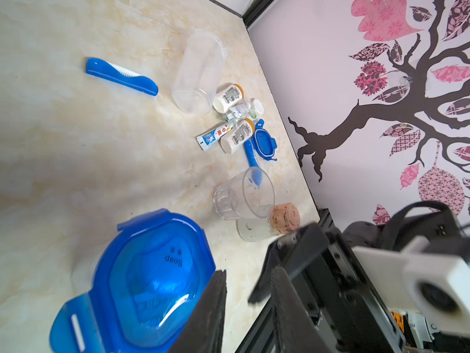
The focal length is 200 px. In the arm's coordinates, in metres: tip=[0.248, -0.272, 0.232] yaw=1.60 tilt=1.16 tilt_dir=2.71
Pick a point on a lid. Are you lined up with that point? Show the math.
Lid: at (155, 269)
Where the gripper would land, going straight down: (172, 281)
Error right in the image: about -0.015 m
Error up in the image: about 0.007 m
Image right, in the arm's axes = (cos(yaw), sin(yaw)) = (cos(1.60), sin(1.60)) = (-0.029, 1.000)
Image up, in the arm's axes = (-sin(yaw), cos(yaw)) = (-1.000, -0.029)
Move = error right * image right + error up * image up = -0.015 * (-0.029, 1.000) + 0.007 * (-1.000, -0.029) = (-0.007, -0.015) m
Target = tip + move = (0.248, -0.272) + (-0.007, -0.015) = (0.241, -0.287) m
Length of the move = sqrt((-0.007)^2 + (-0.015)^2) = 0.017 m
Lined up (within 0.02 m)? 0.017 < 0.02, so yes
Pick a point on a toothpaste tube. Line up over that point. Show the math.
Toothpaste tube: at (208, 138)
Where the gripper would land, going straight down: (172, 281)
Error right in the image: about 0.100 m
Error up in the image: about 0.241 m
Image right, in the arm's axes = (cos(yaw), sin(yaw)) = (cos(1.60), sin(1.60)) = (-0.029, 1.000)
Image up, in the arm's axes = (-sin(yaw), cos(yaw)) = (-1.000, -0.029)
Move = error right * image right + error up * image up = 0.100 * (-0.029, 1.000) + 0.241 * (-1.000, -0.029) = (-0.244, 0.093) m
Target = tip + move = (0.248, -0.272) + (-0.244, 0.093) = (0.004, -0.179) m
Length of the move = sqrt((-0.244)^2 + 0.093^2) = 0.261 m
Already lined up (within 0.02 m)? 0.261 >= 0.02, so no
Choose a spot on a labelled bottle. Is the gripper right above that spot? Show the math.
Labelled bottle: at (239, 134)
Where the gripper would land, going straight down: (172, 281)
Error right in the image: about 0.171 m
Error up in the image: about 0.281 m
Image right, in the arm's axes = (cos(yaw), sin(yaw)) = (cos(1.60), sin(1.60)) = (-0.029, 1.000)
Image up, in the arm's axes = (-sin(yaw), cos(yaw)) = (-1.000, -0.029)
Move = error right * image right + error up * image up = 0.171 * (-0.029, 1.000) + 0.281 * (-1.000, -0.029) = (-0.286, 0.163) m
Target = tip + move = (0.248, -0.272) + (-0.286, 0.163) = (-0.038, -0.109) m
Length of the move = sqrt((-0.286)^2 + 0.163^2) = 0.329 m
Lined up (within 0.02 m)? 0.329 >= 0.02, so no
